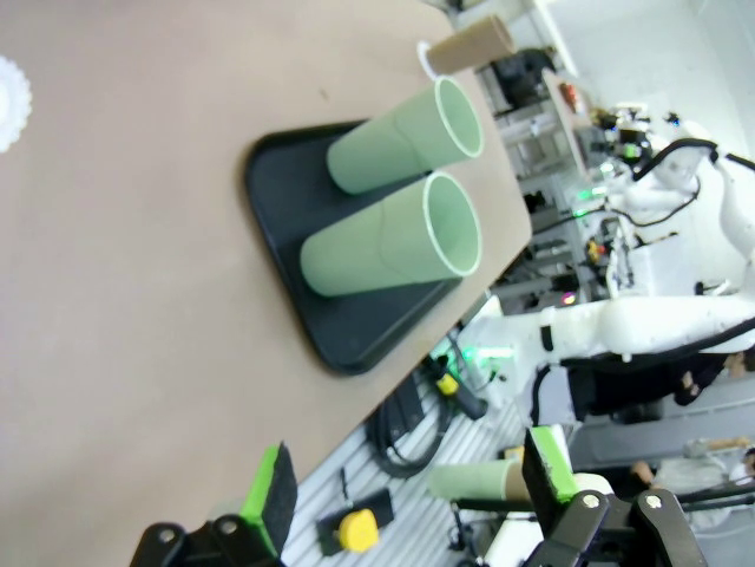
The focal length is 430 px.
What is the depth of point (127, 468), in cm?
25.8
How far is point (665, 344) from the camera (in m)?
0.662
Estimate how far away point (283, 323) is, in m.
0.394
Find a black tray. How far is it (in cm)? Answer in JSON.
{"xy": [355, 330], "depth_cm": 46.1}
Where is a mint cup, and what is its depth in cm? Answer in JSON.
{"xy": [431, 132], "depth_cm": 37.8}
